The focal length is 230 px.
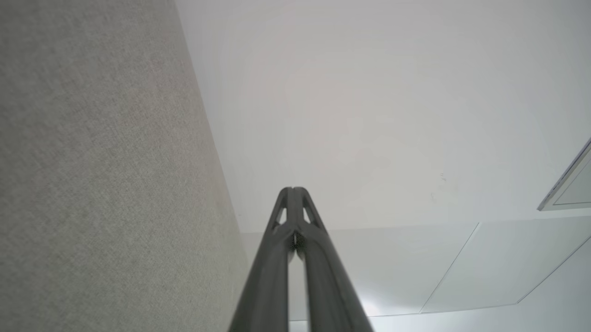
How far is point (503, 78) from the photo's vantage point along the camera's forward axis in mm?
464

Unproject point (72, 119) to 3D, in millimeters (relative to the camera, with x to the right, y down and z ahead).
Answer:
(-145, -25, 144)

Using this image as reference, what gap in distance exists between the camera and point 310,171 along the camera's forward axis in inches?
25.31

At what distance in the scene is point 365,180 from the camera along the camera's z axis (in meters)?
0.647

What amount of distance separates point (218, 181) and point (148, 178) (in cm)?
21.5

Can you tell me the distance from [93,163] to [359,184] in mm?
609

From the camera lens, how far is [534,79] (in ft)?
1.525

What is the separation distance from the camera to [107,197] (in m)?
0.168

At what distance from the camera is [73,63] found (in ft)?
0.479

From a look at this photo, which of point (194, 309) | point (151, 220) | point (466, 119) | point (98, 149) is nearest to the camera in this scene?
point (98, 149)

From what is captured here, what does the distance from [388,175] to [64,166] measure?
64.6cm

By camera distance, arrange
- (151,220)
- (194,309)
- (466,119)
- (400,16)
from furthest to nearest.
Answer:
(466,119), (400,16), (194,309), (151,220)

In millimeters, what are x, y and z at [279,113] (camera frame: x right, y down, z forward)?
(-32, -105, 550)

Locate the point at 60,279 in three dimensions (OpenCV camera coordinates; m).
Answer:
(-0.144, 0.077, 0.131)

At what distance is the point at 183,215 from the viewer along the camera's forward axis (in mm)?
274

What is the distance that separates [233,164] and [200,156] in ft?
1.032

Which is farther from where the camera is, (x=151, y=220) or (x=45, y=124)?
(x=151, y=220)

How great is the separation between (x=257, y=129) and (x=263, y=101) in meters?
0.077

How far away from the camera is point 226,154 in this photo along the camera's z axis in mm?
633

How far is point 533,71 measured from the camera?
0.456 metres

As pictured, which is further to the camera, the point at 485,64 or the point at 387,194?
the point at 387,194

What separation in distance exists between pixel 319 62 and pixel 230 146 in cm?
31.6

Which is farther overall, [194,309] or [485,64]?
[485,64]
